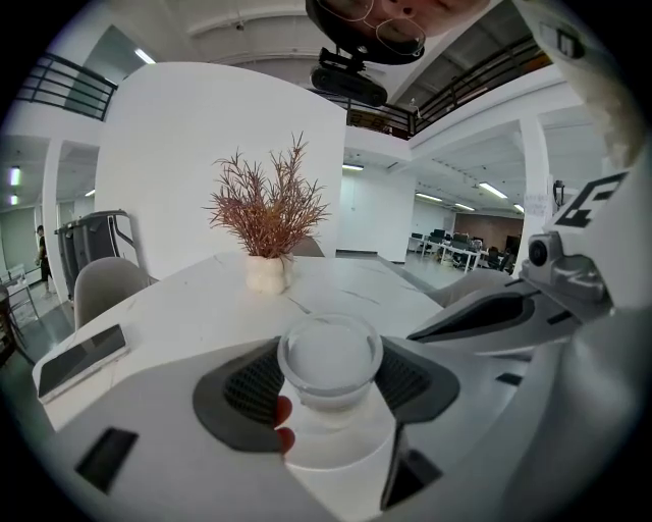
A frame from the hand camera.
Query: Which of the white pot near x=268, y=274 or the cup near x=329, y=359 is the shorter distance from the camera?
Result: the cup
Query: What's the camera's distance to the point at x=301, y=279?
Result: 39.6 cm
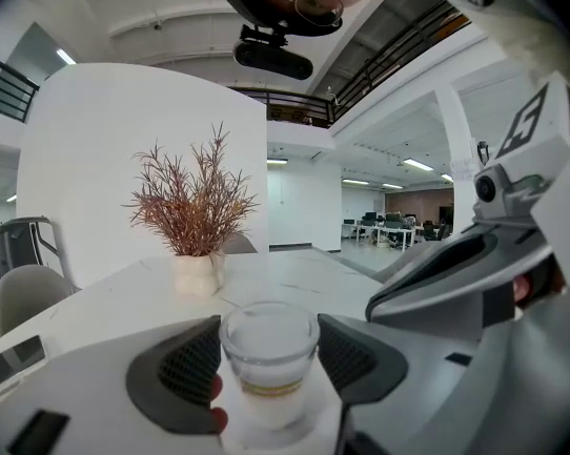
Query: Which of the white pot near x=199, y=275 or the point at x=157, y=278 is the shorter distance from the camera?
Result: the white pot near x=199, y=275
Query: What's the camera's distance to the point at x=196, y=203?
Result: 24.1 cm
